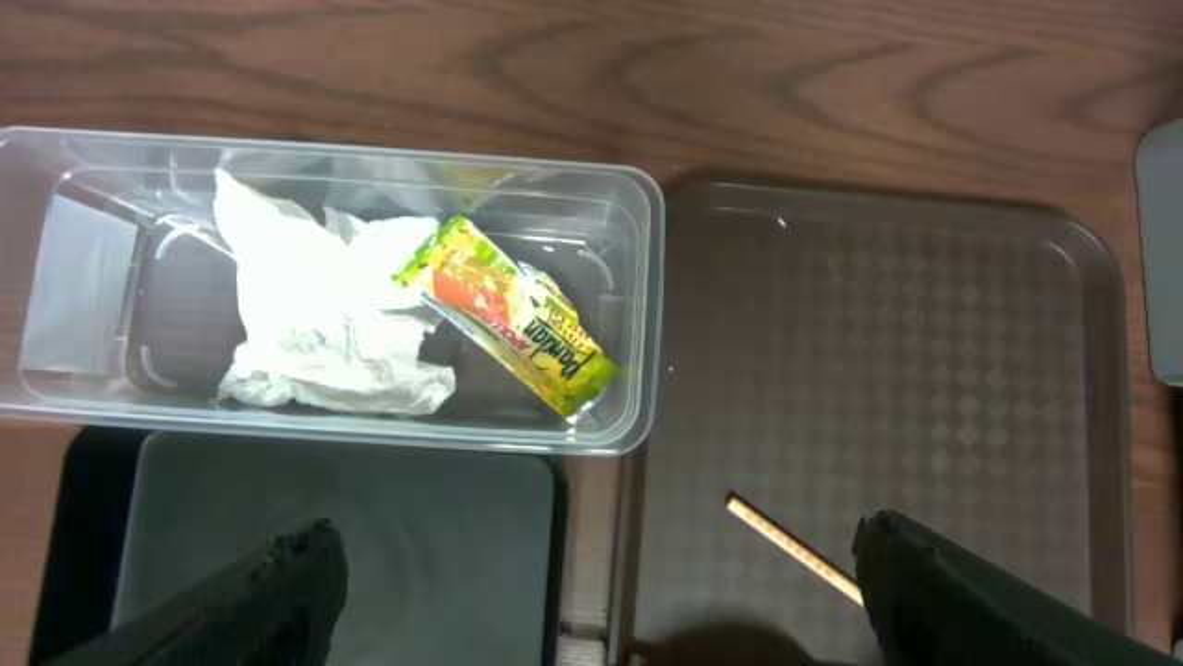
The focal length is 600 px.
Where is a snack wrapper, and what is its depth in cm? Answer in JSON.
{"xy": [494, 295], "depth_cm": 35.3}
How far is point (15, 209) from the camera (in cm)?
29.1
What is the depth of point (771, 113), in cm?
39.6
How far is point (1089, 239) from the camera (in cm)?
38.3
